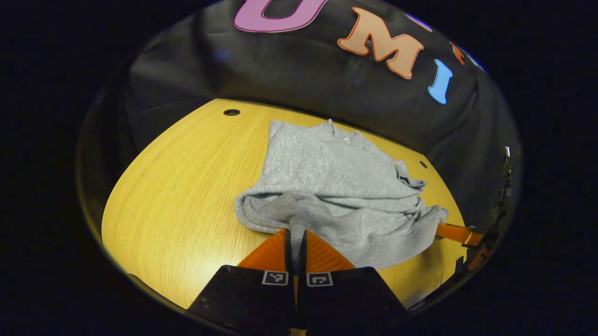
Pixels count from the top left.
**What's the depth of point <368, 143> in this frame, in metres? Format: JSON**
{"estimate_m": 0.402}

**Who's closer to the camera, point <243, 82> or point <281, 60>? Format: JSON**
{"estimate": "point <281, 60>"}

**Point <230, 76> or point <378, 184>: which one is farther away from the camera? Format: JSON**
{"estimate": "point <230, 76>"}

**Does point <189, 247> fall at a range of less than 0.24 metres from the camera? Format: JSON**
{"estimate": true}

**What's the depth of point <243, 267> in this frame, in metres? Format: JSON**
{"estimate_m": 0.068}

**Please give distance of point <281, 60> from point <230, 76>. [metres] Format: JSON**
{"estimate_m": 0.186}

**Distance between point <368, 143> and point <189, 247> please
[metres] Format: JSON**
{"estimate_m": 0.483}

**Taking depth into account, what's the distance between point <378, 184> and point <243, 267>, in metres? Format: JSON**
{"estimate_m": 0.277}

